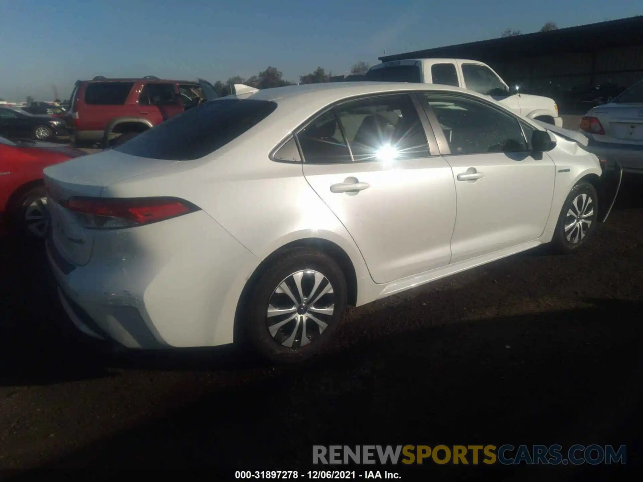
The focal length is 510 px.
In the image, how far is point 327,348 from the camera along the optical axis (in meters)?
3.37

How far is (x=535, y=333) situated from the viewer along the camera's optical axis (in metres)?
3.50

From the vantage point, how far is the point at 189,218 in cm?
264

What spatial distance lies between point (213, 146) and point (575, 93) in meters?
35.7

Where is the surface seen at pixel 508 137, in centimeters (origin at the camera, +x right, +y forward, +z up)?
(154, 423, 85)

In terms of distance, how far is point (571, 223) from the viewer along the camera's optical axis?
477cm

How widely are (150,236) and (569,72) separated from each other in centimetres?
4285

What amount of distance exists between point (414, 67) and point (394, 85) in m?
5.17

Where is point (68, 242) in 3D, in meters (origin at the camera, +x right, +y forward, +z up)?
(-1.41, 2.85, -0.01)

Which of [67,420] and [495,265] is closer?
[67,420]

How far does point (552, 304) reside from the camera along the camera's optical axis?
3941 millimetres

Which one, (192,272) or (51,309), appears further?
(51,309)

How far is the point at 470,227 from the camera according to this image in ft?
12.6

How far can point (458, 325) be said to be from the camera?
364cm

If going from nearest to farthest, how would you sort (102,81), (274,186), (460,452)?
1. (460,452)
2. (274,186)
3. (102,81)

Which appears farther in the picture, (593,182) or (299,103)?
(593,182)

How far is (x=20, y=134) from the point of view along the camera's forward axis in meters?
19.7

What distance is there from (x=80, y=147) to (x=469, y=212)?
12296mm

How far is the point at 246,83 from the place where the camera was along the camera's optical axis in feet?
46.9

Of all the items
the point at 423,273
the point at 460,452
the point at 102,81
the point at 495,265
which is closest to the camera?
the point at 460,452

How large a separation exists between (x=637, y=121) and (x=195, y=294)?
238 inches

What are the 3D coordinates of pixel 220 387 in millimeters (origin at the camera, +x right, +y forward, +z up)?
(-583, 2961, -846)

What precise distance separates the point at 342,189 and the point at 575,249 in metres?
2.97
